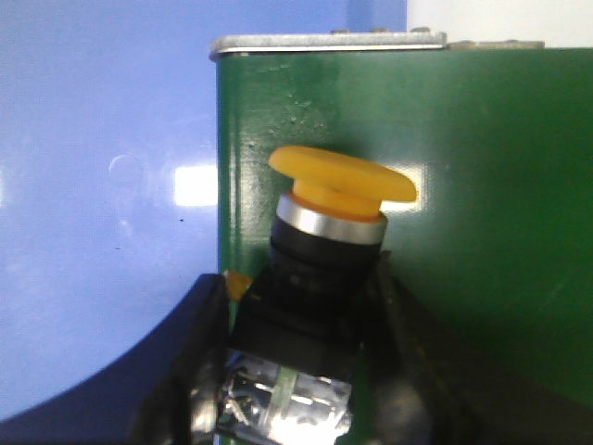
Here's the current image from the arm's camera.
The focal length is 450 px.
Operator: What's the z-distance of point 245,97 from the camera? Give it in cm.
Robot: About 15.8 centimeters from the camera.
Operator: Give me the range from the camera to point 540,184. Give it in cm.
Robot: It's roughly 15.4 centimeters from the lens.
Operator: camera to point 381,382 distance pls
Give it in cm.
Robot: It's roughly 10.0 centimeters from the lens.
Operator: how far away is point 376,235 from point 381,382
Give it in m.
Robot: Somewhere around 0.036 meters.
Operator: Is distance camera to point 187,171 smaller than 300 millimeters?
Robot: yes
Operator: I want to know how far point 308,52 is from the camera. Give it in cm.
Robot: The depth is 15.6 centimeters.
